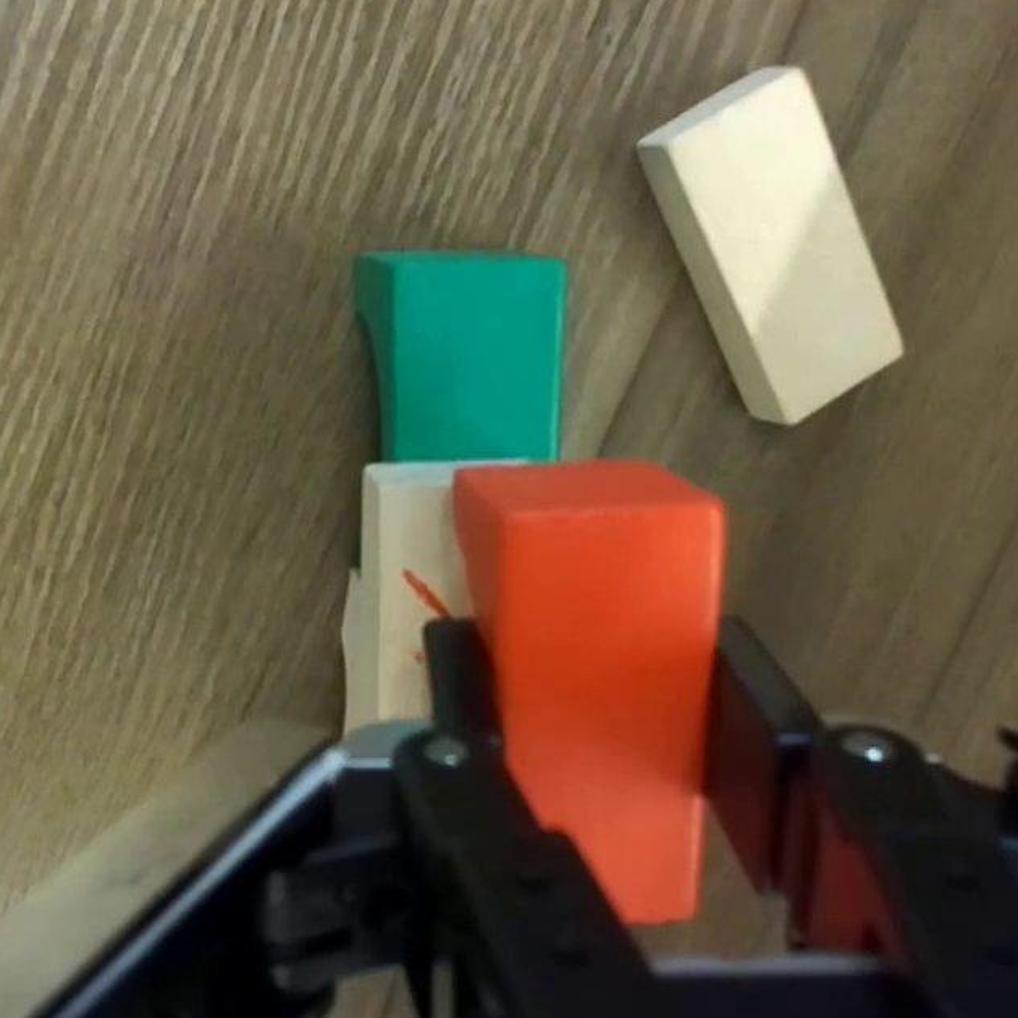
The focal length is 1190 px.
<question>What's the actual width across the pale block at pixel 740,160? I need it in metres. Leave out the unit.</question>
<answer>0.03</answer>
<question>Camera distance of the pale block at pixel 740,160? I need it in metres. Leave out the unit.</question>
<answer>0.21</answer>
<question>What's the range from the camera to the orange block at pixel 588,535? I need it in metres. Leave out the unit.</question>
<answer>0.15</answer>
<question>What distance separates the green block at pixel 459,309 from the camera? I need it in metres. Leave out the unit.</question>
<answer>0.19</answer>
